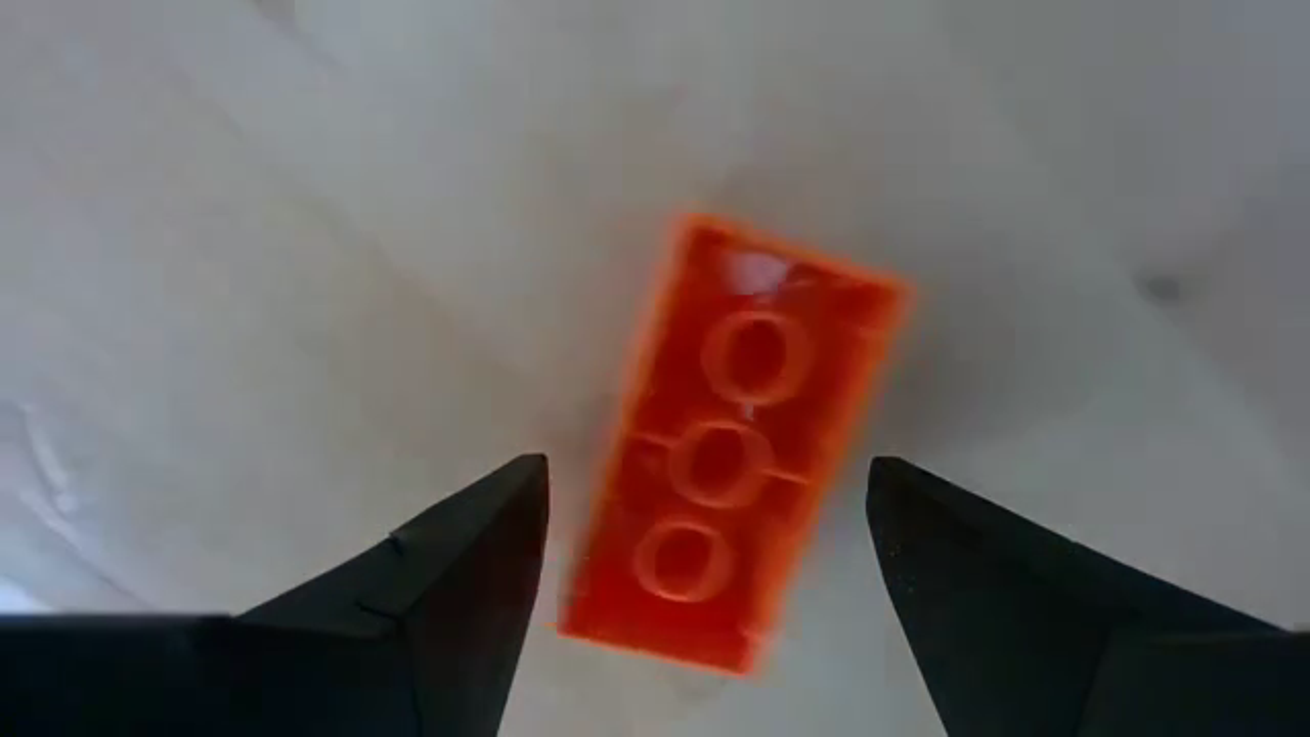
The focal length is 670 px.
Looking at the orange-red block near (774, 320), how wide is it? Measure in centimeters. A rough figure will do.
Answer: 3 centimeters
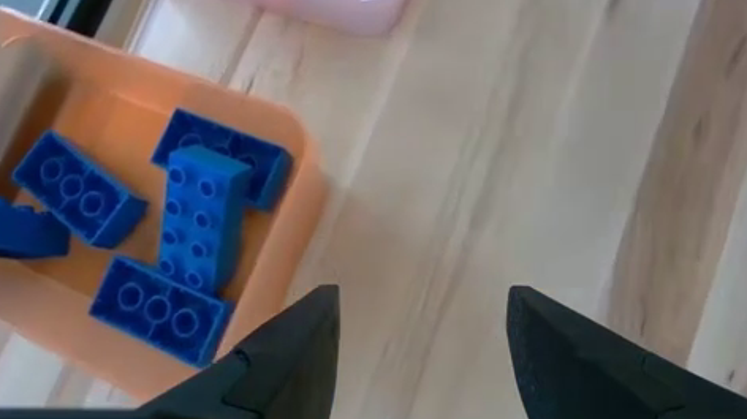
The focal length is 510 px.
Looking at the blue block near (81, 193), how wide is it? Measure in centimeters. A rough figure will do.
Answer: 3 centimeters
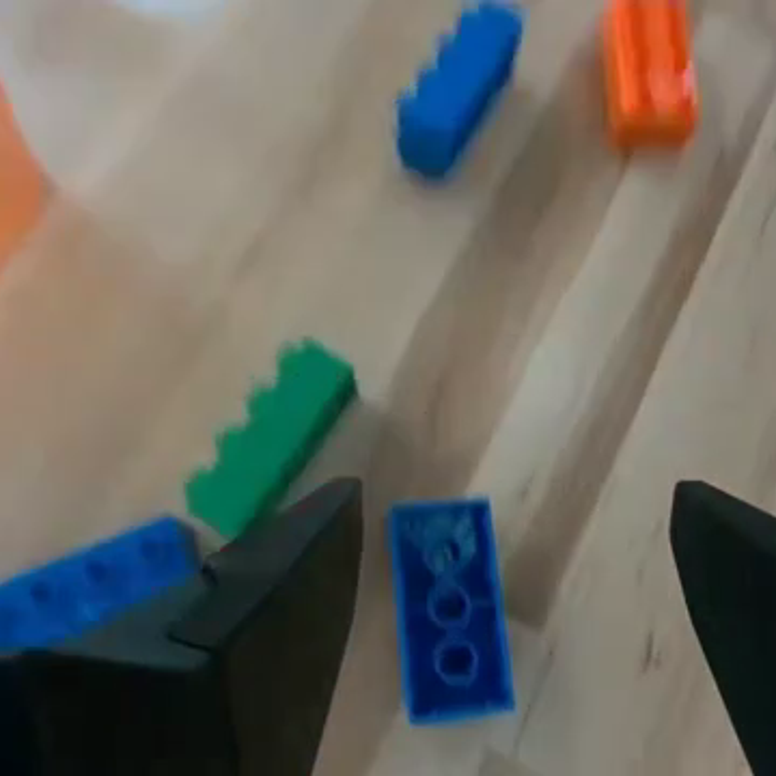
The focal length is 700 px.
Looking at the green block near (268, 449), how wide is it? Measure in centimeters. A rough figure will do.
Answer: 2 centimeters
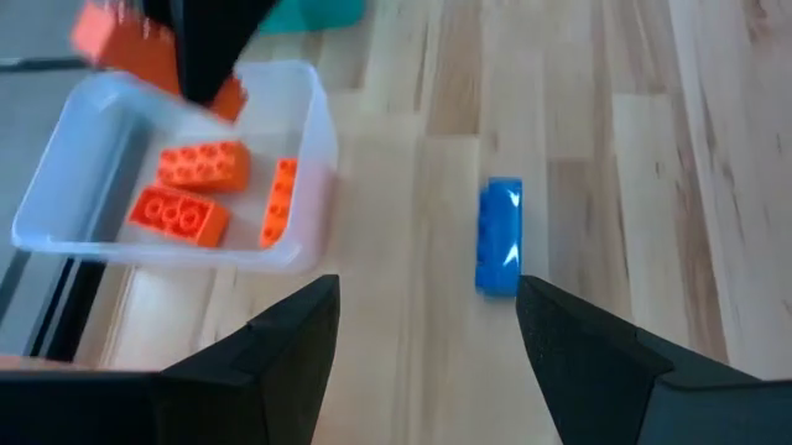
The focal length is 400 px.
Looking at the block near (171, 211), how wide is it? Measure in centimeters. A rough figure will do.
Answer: 3 centimeters
